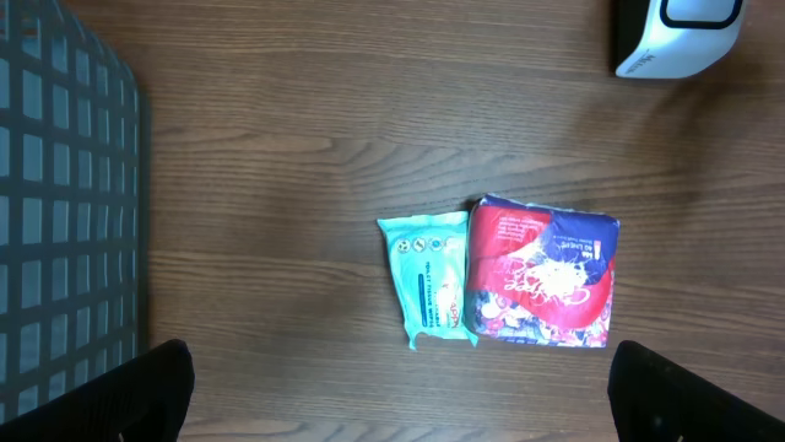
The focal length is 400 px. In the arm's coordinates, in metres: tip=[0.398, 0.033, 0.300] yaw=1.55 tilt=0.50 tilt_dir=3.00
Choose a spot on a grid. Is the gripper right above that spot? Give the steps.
Grid: at (69, 93)
Going straight down, the gripper lands at: (373, 267)
Error right in the picture ≈ -0.204 m
Error up in the picture ≈ 0.122 m
Picture right, in the arm's axes = (cos(yaw), sin(yaw)) = (cos(1.55), sin(1.55)) = (0.021, 1.000)
Picture up, in the arm's axes = (-sin(yaw), cos(yaw)) = (-1.000, 0.021)
Move = error right × picture right + error up × picture up = -0.204 × (0.021, 1.000) + 0.122 × (-1.000, 0.021) = (-0.126, -0.201) m
Goal = tip + move = (0.398, 0.033) + (-0.126, -0.201) = (0.272, -0.168) m
Length of the move = √((-0.126)² + (-0.201)²) = 0.237 m
Lined up (within 0.02 m)? 0.237 ≥ 0.02, so no
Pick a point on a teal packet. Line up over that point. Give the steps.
Teal packet: at (426, 237)
Going straight down, the gripper lands at: (373, 267)
Error right in the picture ≈ 0.048 m
Error up in the picture ≈ 0.031 m
Picture right, in the arm's axes = (cos(yaw), sin(yaw)) = (cos(1.55), sin(1.55)) = (0.021, 1.000)
Picture up, in the arm's axes = (-sin(yaw), cos(yaw)) = (-1.000, 0.021)
Move = error right × picture right + error up × picture up = 0.048 × (0.021, 1.000) + 0.031 × (-1.000, 0.021) = (-0.030, 0.049) m
Goal = tip + move = (0.398, 0.033) + (-0.030, 0.049) = (0.368, 0.082) m
Length of the move = √((-0.030)² + 0.049²) = 0.057 m
Lined up before moving (within 0.02 m)? 0.057 ≥ 0.02, so no
